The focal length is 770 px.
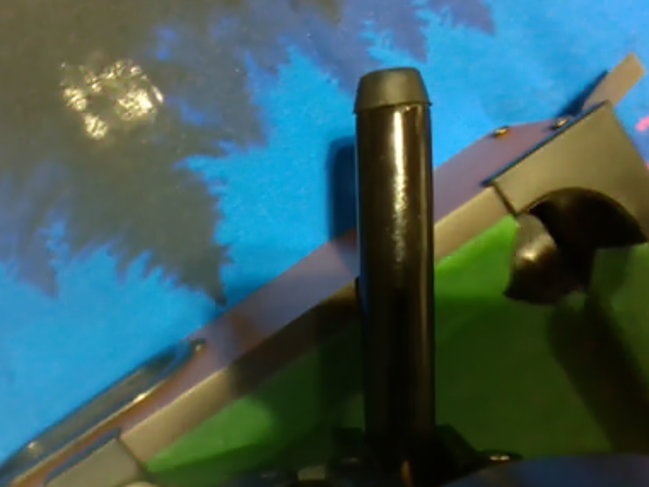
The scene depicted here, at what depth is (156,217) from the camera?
267mm

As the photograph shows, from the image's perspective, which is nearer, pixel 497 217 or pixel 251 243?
pixel 497 217

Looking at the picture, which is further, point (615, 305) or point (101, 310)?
point (101, 310)

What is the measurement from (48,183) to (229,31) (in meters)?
0.081

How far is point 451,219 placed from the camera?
21.4 cm

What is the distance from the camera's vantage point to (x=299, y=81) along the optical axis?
0.273 m

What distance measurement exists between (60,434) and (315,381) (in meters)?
0.092

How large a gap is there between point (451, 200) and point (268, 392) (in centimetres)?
7.6

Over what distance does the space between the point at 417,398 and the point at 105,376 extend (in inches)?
5.41

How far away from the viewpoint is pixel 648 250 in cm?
22.1

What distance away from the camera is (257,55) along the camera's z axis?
0.884 ft

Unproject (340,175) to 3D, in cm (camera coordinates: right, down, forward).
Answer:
(0.6, -2.4, 27.9)

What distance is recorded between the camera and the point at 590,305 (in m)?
0.232

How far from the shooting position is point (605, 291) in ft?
0.747

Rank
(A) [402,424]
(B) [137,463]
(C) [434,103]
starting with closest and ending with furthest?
(A) [402,424] → (B) [137,463] → (C) [434,103]

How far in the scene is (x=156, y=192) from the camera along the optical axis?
26.7 cm

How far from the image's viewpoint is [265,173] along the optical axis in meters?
0.273

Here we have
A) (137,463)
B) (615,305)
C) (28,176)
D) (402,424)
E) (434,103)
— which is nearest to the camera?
(402,424)

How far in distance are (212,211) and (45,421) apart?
95mm

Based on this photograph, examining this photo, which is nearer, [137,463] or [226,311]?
[137,463]

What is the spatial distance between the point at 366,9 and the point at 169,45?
0.070 meters

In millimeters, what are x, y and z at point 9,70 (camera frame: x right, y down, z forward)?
(-105, -58, 254)

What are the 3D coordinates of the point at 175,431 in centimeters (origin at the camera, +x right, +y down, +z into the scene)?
(-4.0, 5.0, 20.3)
